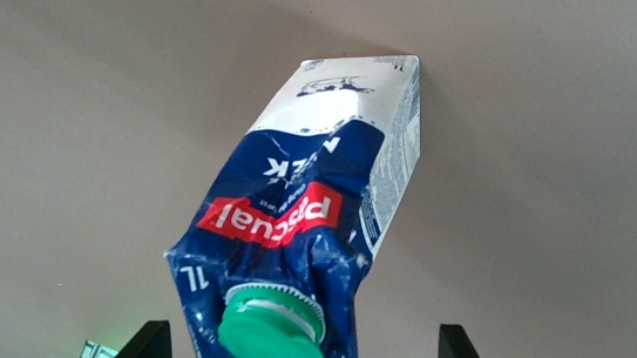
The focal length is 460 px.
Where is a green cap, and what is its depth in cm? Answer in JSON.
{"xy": [272, 329], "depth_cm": 12.4}
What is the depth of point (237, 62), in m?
0.30
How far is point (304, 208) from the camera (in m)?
0.14
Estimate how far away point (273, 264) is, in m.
0.14
